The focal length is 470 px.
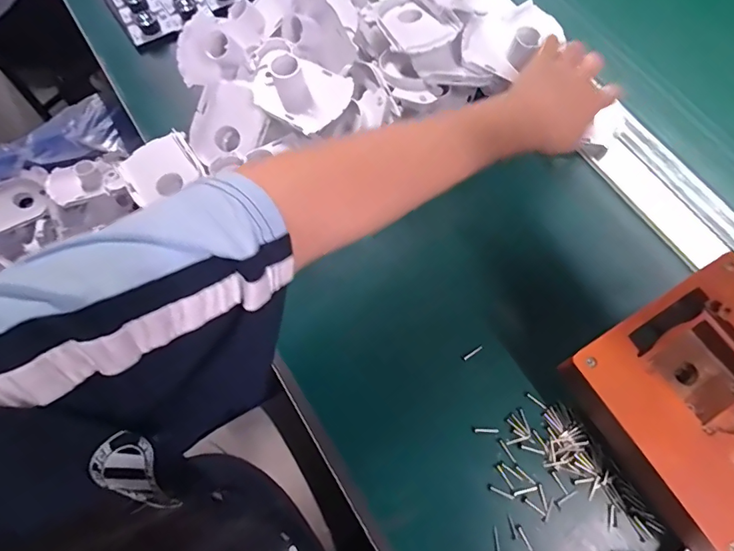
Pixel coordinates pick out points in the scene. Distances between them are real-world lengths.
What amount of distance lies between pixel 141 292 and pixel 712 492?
0.342m

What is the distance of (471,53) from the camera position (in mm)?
426

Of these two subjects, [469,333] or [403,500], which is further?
[469,333]

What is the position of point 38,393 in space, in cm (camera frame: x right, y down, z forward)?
(-12.1, 4.4, 18.8)

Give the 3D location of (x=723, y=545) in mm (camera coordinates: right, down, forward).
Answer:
(213, 162, 259)

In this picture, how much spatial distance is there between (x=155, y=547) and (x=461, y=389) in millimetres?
240

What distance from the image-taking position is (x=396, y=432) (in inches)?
14.18

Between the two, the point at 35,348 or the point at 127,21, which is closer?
the point at 35,348

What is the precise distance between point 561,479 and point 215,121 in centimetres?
42.6

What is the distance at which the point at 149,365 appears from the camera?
0.228 metres

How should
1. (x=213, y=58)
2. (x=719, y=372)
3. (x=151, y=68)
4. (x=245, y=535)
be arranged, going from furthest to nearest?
(x=151, y=68) > (x=213, y=58) > (x=719, y=372) > (x=245, y=535)

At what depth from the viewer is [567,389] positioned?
0.360 metres

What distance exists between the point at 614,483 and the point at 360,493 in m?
0.190

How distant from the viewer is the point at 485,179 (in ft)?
1.277

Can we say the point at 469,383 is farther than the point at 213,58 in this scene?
No

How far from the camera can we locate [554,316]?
1.230 feet

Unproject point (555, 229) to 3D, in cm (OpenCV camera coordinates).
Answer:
(16.6, -4.1, 39.5)

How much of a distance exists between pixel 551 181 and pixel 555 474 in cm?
25.1

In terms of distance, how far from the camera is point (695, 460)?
0.907 feet

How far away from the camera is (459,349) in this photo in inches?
14.97

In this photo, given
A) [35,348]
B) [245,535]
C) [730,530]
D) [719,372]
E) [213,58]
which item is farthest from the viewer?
[213,58]

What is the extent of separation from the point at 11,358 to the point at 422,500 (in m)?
0.273

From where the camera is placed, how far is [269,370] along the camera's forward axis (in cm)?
32.0
